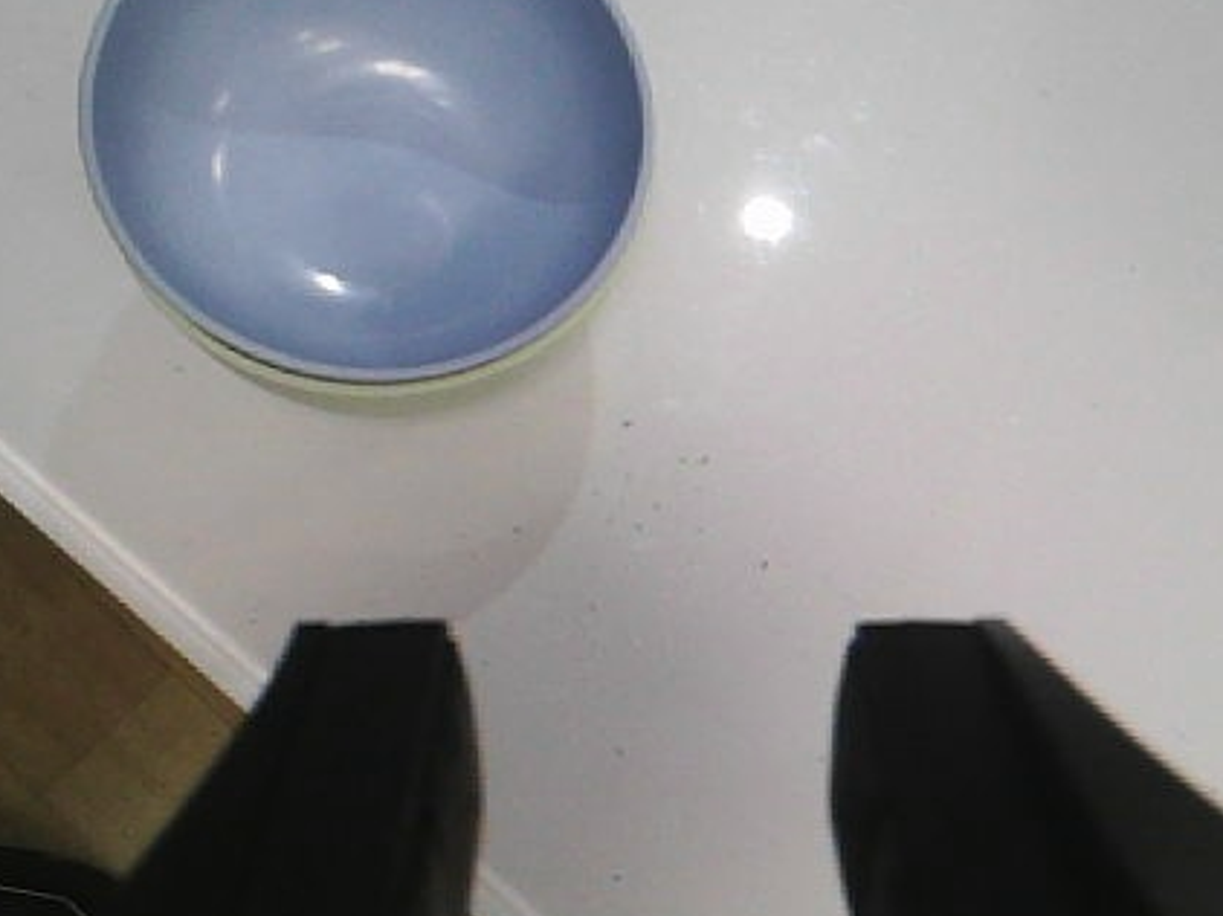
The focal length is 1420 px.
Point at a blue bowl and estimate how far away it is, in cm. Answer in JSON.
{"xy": [369, 97], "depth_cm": 39.8}
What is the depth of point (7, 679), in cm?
107.4
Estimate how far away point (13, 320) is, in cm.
39.2
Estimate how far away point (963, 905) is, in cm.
8.5
